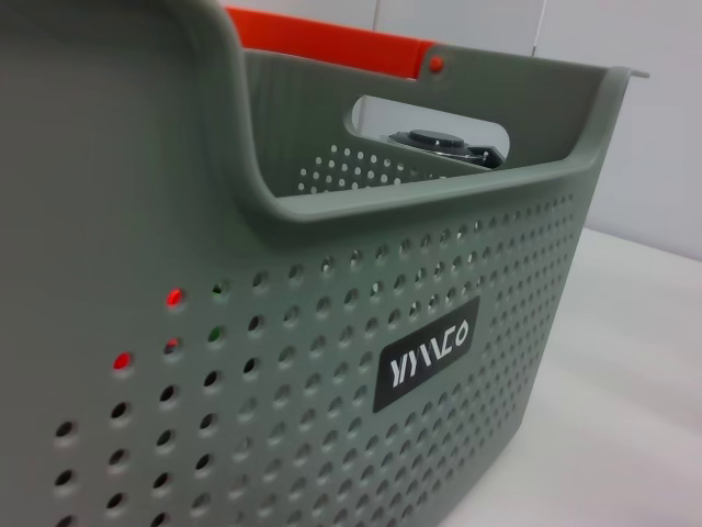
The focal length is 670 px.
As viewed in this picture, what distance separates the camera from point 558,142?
346 mm

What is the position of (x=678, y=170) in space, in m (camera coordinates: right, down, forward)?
(0.402, -0.117, 0.812)

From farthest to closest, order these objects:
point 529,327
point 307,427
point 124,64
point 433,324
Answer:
point 529,327 > point 433,324 > point 307,427 > point 124,64

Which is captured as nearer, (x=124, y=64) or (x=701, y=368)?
(x=124, y=64)

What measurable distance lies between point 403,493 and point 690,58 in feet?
2.466

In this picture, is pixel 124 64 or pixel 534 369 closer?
pixel 124 64

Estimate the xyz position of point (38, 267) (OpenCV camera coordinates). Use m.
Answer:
(-0.045, 0.000, 0.099)

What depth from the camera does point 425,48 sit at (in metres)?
0.395

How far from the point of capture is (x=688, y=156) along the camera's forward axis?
2.635ft

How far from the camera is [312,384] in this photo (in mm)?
161

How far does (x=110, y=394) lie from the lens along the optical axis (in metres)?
0.117

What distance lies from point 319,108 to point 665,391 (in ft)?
0.971

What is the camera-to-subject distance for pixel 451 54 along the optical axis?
38.4 centimetres

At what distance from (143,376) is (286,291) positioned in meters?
0.035

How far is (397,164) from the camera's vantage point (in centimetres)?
41.7

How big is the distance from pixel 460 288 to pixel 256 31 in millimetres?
291

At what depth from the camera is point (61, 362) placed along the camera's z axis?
0.108m

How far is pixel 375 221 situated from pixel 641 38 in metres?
0.789

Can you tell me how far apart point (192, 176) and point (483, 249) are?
0.122 meters

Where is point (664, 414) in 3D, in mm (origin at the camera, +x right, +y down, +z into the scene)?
(198, 91, 418)

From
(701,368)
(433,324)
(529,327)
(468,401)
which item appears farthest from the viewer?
(701,368)

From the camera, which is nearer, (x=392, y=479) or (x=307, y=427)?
(x=307, y=427)

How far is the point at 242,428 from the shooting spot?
147 mm
